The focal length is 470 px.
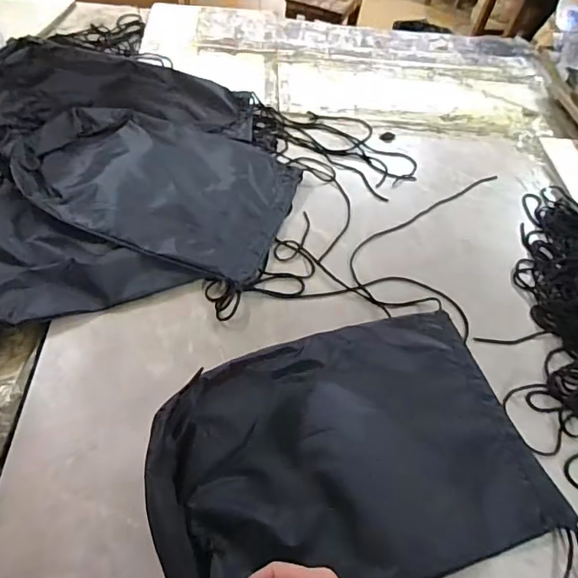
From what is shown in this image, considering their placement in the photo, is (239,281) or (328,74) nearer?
(239,281)

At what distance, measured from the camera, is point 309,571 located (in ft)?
1.178

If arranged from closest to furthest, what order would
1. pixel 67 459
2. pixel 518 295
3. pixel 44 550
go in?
1. pixel 44 550
2. pixel 67 459
3. pixel 518 295

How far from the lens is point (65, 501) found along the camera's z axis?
17.46 inches

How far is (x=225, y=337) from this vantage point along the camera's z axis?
0.583 m

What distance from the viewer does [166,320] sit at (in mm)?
588

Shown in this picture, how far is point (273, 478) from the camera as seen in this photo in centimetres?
47.1

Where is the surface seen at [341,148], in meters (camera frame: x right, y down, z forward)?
(0.092, -0.251, 0.858)

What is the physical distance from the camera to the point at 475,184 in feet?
2.735

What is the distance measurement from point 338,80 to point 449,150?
11.17 inches

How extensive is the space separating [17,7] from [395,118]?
2.852ft

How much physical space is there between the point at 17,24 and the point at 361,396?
1.066 m

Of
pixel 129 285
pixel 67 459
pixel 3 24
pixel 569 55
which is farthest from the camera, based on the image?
pixel 569 55

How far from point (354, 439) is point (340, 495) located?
62 millimetres

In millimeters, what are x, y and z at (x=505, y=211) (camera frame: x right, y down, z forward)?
(357, -127, 801)

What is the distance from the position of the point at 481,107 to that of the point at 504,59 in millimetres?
223

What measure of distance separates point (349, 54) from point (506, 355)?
775 millimetres

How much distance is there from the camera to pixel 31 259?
24.20 inches

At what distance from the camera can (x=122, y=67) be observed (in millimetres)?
817

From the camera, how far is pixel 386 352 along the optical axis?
1.863 feet

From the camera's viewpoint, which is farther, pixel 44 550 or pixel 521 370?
pixel 521 370

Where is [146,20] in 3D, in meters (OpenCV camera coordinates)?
(-0.329, -0.617, 1.087)

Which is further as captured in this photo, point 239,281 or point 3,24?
point 3,24
